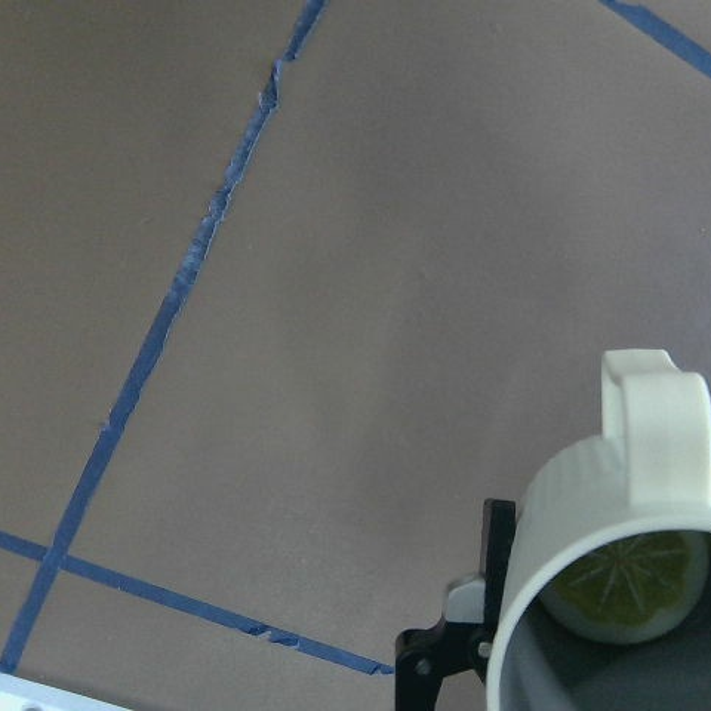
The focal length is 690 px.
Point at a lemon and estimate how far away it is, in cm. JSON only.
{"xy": [630, 591], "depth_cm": 20.1}
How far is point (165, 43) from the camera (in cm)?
31.7
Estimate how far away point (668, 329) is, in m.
0.393
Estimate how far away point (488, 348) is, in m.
0.380
